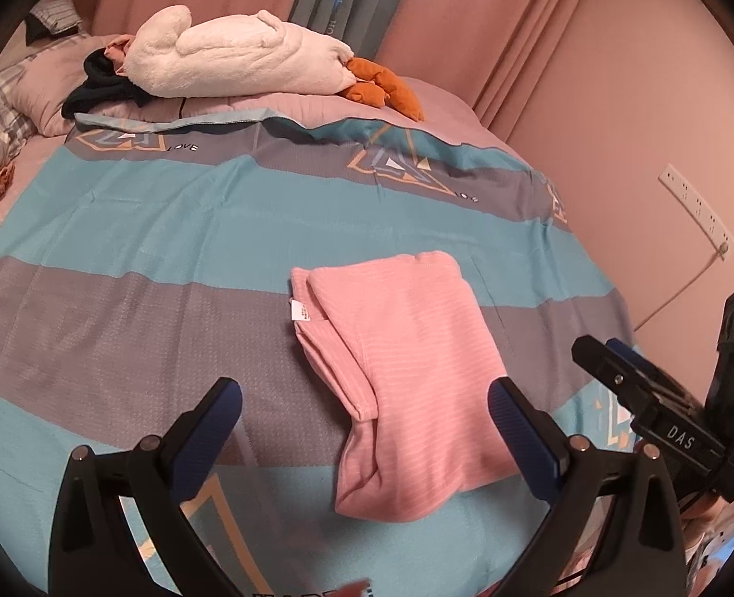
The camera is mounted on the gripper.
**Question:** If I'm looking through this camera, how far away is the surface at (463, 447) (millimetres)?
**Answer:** approx. 209 millimetres

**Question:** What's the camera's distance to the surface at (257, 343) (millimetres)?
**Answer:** approx. 241 millimetres

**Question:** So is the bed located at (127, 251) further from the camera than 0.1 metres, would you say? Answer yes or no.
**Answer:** yes

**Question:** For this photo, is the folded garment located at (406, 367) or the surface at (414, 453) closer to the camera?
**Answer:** the surface at (414, 453)

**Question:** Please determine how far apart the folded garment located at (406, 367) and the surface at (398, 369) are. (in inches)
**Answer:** approx. 0.4 inches

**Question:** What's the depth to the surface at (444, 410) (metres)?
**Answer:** approx. 0.227 metres

